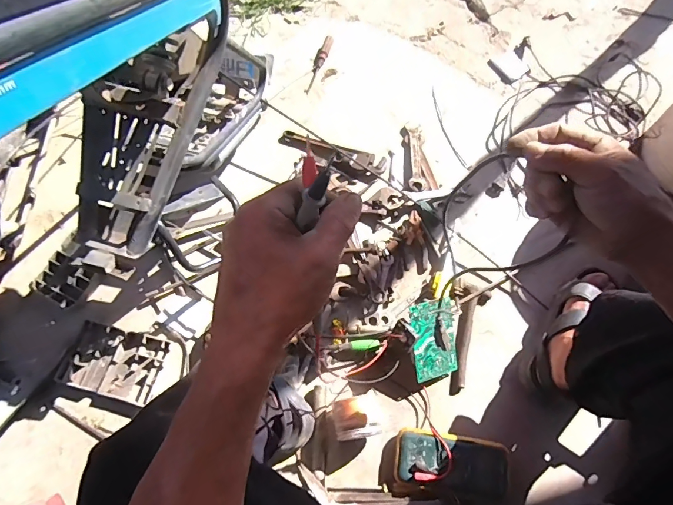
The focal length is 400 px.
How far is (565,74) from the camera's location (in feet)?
3.55

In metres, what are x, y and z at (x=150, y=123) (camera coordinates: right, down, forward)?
(-0.296, -0.204, 0.631)

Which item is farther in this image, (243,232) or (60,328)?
(60,328)

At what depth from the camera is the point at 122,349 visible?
0.81 metres

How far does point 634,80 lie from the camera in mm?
1040

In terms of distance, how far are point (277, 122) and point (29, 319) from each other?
2.377 feet

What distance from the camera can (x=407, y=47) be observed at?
117.0 centimetres

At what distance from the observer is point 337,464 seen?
717 mm

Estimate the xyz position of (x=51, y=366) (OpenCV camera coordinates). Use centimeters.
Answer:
(-57.7, 23.1, 80.4)

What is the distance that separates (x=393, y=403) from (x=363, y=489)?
0.509ft

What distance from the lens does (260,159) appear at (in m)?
1.02

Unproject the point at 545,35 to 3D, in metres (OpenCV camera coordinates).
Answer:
(0.611, -0.635, 1.159)

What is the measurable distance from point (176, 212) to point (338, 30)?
80.0cm

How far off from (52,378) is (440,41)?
1303mm

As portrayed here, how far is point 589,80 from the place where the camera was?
1.07 metres

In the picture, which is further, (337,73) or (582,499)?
(337,73)

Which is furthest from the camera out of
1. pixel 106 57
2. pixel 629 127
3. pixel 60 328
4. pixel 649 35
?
pixel 649 35

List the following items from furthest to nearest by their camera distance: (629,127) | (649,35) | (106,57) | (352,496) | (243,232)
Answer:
(649,35)
(629,127)
(352,496)
(106,57)
(243,232)

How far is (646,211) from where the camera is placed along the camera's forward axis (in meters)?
0.30

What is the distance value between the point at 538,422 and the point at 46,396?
950 mm

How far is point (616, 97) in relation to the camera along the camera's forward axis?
103.5cm

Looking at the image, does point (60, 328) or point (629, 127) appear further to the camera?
point (629, 127)
